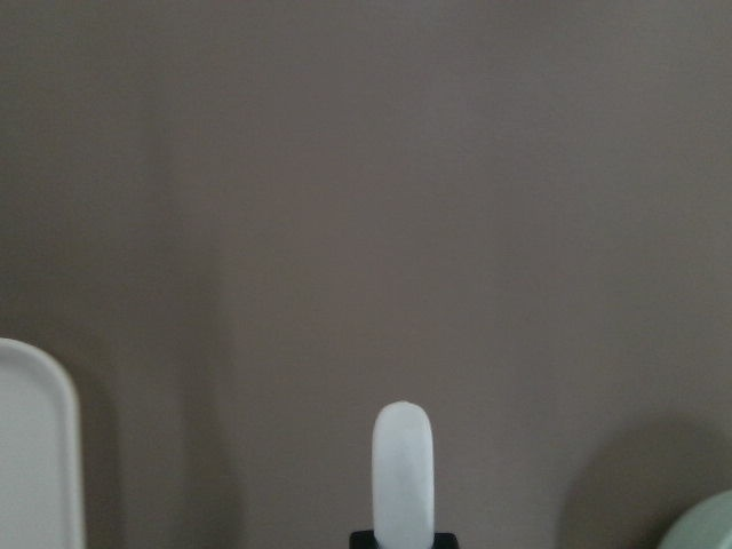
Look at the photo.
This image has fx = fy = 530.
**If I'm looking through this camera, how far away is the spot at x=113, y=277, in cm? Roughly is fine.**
around 24 centimetres

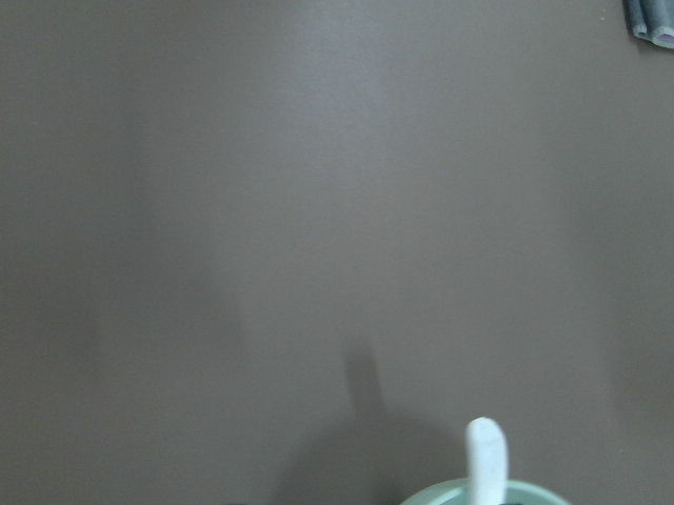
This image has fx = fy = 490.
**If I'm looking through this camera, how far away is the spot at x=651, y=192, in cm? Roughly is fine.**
around 35 centimetres

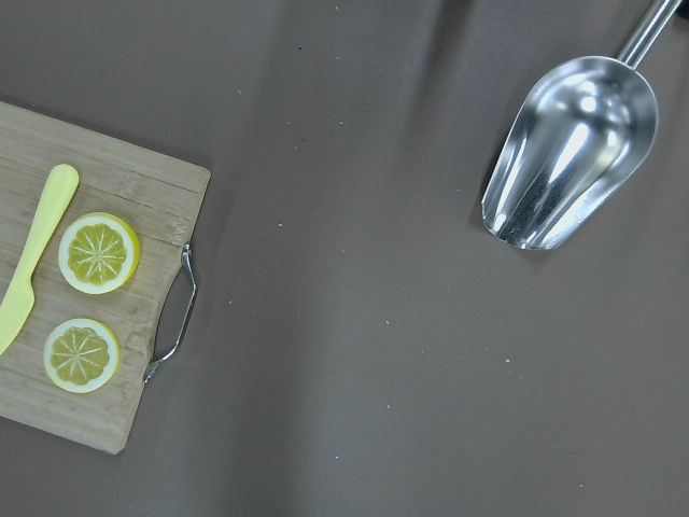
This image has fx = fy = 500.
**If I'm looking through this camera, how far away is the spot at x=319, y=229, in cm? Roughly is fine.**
around 40 centimetres

